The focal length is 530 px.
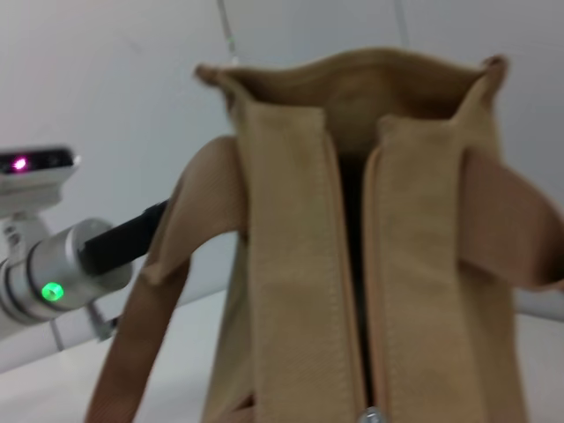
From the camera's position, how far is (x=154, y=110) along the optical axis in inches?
34.36

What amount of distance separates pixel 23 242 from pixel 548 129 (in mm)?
478

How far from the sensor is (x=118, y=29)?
0.83m

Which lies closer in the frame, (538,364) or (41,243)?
(41,243)

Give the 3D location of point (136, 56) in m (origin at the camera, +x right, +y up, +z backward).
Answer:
(-0.240, 0.247, -0.852)

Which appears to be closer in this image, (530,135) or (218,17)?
(530,135)

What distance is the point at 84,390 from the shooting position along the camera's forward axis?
0.66 m

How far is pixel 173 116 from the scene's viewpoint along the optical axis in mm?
890

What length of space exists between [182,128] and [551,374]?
66.8 cm

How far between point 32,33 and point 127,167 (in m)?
0.23

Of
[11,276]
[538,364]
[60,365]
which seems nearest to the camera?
[11,276]

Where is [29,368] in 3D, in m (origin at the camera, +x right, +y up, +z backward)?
(-0.373, -0.226, -0.779)

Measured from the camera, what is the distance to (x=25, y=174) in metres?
0.37

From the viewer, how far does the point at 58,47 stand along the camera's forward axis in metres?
0.79

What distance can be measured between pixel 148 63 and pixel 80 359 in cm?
46.5

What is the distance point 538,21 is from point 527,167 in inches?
5.58

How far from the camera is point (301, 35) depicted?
0.82m

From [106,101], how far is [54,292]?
55.4cm

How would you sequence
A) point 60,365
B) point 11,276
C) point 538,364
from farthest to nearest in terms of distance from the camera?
1. point 60,365
2. point 538,364
3. point 11,276

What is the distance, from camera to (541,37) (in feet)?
1.68

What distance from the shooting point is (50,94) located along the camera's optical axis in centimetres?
78.8

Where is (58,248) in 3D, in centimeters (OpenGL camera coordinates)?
(-14.4, -2.2, -33.9)

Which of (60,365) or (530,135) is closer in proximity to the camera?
(530,135)
